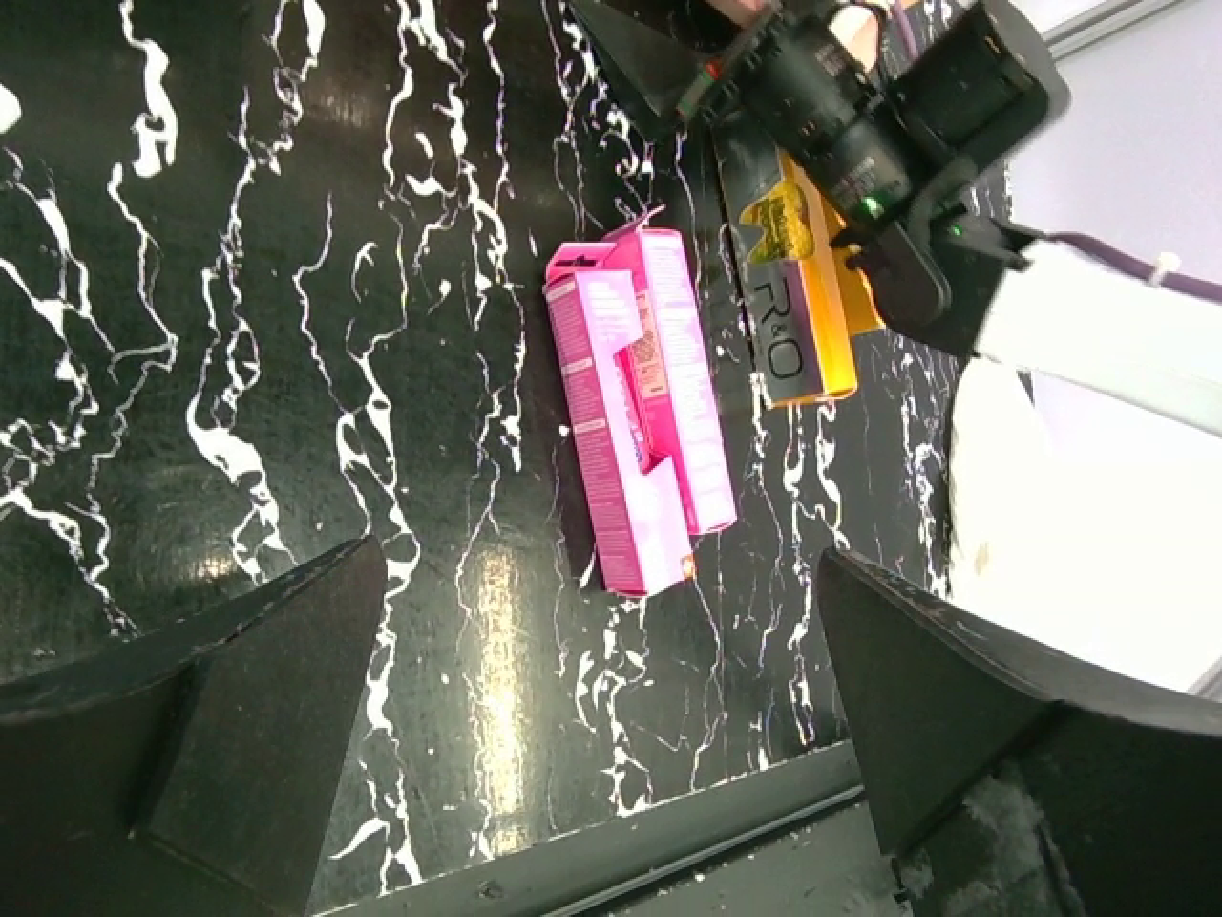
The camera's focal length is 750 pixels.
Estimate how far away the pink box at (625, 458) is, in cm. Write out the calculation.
Real size: about 17.9 cm
Opposite edges: (580, 243), (653, 593)
Size in the image = sqrt((653 - 580)^2 + (593 - 243)^2) = 358 px
Distance = focal length * real size / size in the image = 750 * 17.9 / 358 = 37.5 cm
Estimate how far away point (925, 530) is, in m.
0.61
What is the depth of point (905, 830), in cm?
10.5
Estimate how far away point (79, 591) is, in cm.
24.2
